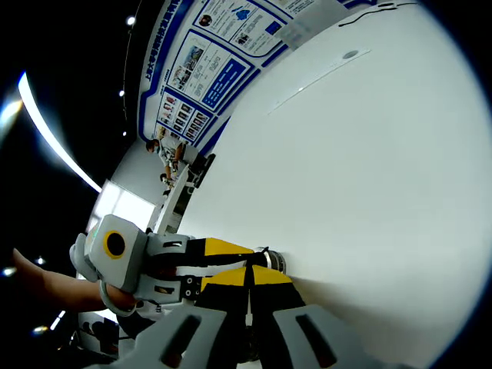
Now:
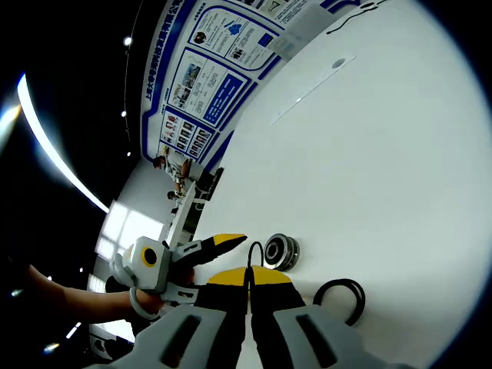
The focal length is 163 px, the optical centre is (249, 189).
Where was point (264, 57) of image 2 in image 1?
[270, 44]
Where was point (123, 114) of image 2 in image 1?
[121, 93]
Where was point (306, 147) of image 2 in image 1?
[304, 144]
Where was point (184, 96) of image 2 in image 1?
[185, 78]
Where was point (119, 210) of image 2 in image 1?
[112, 190]
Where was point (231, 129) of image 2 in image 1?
[229, 114]
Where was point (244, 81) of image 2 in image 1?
[246, 67]
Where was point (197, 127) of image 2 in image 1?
[195, 110]
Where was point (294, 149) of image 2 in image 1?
[290, 144]
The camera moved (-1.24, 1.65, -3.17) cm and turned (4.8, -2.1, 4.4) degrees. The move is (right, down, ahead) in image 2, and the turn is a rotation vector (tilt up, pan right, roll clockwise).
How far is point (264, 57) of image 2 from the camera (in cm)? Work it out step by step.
Match in image 1: (270, 44)
Lens distortion: too large to triangulate
Depth ~ 151.1 cm
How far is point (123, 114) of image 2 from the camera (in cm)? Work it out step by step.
Match in image 1: (121, 93)
Lens distortion: too large to triangulate
Depth ~ 206.9 cm
